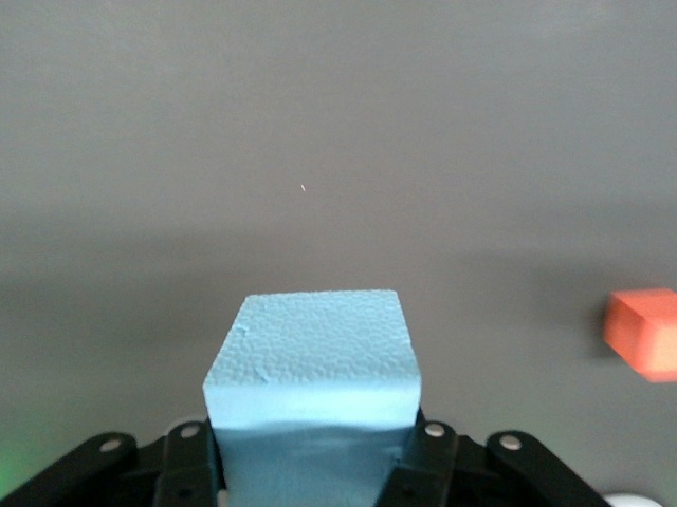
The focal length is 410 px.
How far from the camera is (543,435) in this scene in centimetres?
50.6

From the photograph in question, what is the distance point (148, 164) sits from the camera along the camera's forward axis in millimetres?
405

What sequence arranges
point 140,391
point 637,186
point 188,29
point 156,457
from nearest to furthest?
point 156,457, point 188,29, point 637,186, point 140,391

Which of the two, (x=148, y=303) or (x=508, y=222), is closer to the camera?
(x=508, y=222)

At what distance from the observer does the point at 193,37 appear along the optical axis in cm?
36.3

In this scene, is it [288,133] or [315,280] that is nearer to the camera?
[288,133]

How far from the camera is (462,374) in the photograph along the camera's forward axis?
18.82 inches

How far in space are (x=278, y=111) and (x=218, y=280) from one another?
19.1 cm

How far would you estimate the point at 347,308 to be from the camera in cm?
14.3

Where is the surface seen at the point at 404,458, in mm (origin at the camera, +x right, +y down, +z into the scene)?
(16, 51, 101)

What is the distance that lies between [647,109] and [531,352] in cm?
26.9

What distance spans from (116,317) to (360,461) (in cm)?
44.4

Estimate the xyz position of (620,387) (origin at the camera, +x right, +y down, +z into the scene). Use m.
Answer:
(0.327, 0.155, 0.476)

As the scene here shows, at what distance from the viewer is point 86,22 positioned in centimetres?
36.2

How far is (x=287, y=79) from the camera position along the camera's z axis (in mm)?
373

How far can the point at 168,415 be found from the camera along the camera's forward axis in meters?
0.517

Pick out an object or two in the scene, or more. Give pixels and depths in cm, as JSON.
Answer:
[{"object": "blue block", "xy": [313, 358], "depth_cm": 11.5}]

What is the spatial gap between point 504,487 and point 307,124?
347mm
